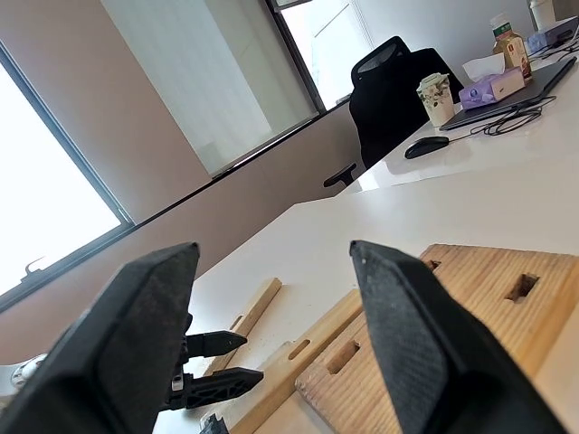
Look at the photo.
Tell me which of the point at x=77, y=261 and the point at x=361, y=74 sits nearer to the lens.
Should be the point at x=77, y=261.
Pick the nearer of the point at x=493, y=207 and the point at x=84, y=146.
The closer one is the point at x=493, y=207.
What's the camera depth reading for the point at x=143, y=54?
Somewhere near 140.2 centimeters.
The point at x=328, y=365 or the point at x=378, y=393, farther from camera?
It would be the point at x=328, y=365.
